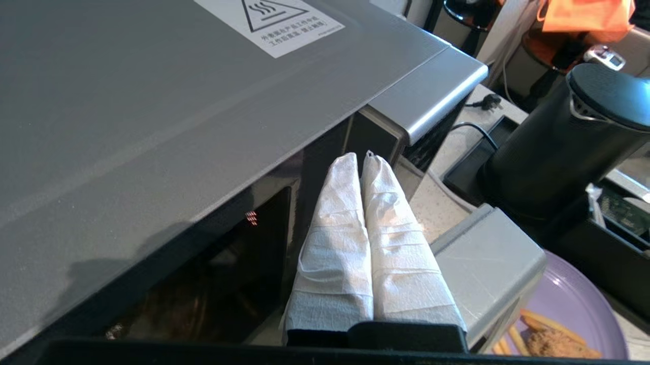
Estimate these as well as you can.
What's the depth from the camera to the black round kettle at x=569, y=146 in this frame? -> 0.398 metres
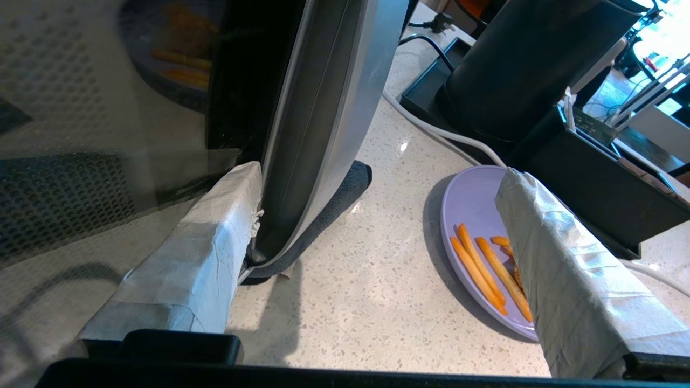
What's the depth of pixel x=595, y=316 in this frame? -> 0.075 metres
